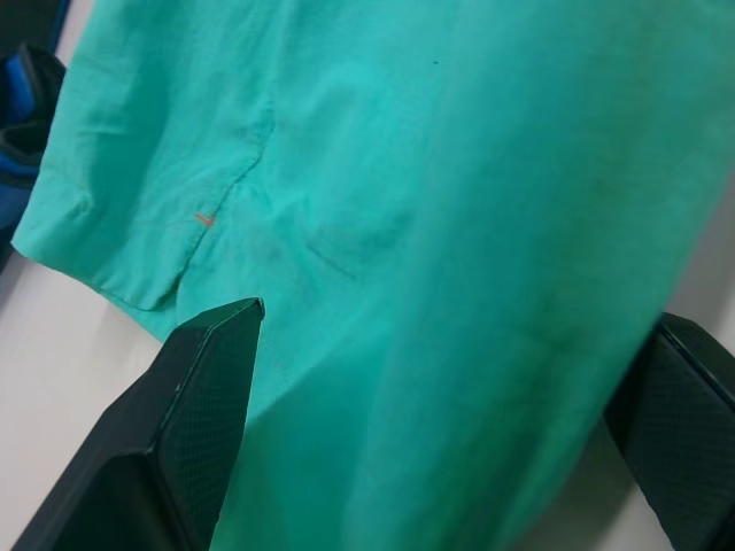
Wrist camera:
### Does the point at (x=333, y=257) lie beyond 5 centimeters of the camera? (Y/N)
Y

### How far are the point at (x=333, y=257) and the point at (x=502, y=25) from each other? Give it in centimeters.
The distance is about 6.1 centimeters.

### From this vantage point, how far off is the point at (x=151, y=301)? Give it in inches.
6.0 inches, roughly.

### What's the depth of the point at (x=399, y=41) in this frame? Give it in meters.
Roughly 0.106 meters.

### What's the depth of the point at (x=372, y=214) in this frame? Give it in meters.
Looks like 0.104 meters.

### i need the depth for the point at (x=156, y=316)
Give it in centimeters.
The point at (x=156, y=316) sits about 15.4 centimeters away.

